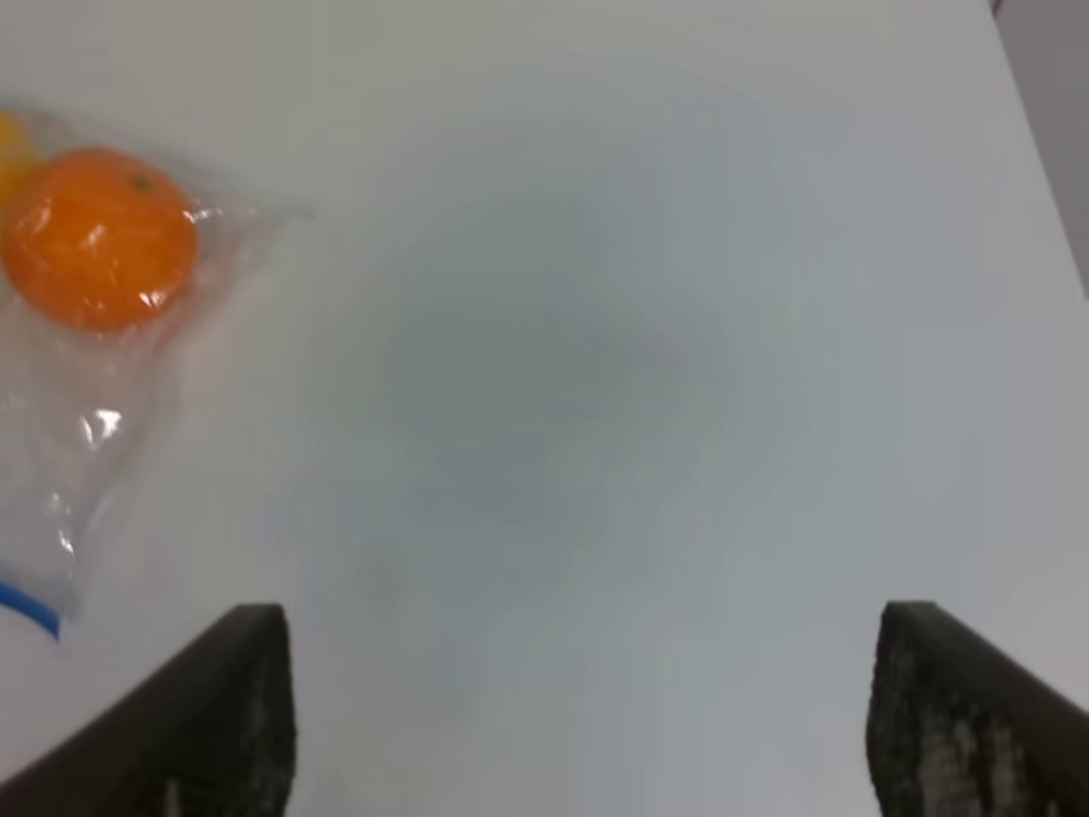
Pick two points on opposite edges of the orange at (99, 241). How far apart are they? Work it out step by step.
Real span ≈ 7.5 cm
Edge pixels: (55, 320), (144, 163)
Span in pixels = sqrt((144 - 55)^2 + (320 - 163)^2) = 180 px
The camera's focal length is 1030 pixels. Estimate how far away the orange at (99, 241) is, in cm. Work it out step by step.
Distance = focal length * real span / span in pixels = 1030 * 7.5 / 180 = 42.9 cm
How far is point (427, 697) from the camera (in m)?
0.386
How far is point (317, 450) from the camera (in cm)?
43.6
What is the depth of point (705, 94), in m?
0.551
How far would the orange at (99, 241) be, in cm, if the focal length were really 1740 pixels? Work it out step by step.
Distance = focal length * real span / span in pixels = 1740 * 7.5 / 180 = 72.5 cm
